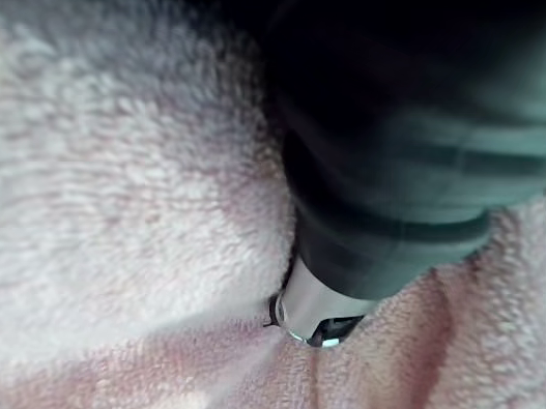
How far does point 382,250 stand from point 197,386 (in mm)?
74

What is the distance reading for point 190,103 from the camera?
71 mm

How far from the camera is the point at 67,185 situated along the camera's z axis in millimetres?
65

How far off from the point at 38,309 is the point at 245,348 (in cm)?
5.8

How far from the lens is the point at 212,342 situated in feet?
0.319

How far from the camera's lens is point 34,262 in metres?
0.068

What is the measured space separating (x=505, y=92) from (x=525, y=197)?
29 mm

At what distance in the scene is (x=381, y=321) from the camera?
0.308 feet

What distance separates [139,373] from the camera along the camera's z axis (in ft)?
0.299

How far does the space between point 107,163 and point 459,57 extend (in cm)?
6.7

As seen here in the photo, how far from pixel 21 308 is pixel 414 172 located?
0.090 m

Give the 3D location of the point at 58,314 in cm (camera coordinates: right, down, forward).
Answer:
(-5.2, 2.7, 7.6)

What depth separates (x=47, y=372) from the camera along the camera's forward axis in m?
0.087

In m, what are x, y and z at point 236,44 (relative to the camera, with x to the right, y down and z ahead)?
(-0.008, -0.034, 0.070)

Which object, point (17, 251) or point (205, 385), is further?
point (205, 385)

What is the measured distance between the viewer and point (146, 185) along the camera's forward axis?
0.071m

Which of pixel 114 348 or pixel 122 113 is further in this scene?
pixel 114 348

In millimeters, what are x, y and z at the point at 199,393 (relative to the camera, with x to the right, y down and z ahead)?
(-24, 61, 98)

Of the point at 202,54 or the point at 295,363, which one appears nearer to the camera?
the point at 202,54

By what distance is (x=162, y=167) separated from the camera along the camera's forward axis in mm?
72

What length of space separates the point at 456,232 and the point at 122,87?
0.078 meters
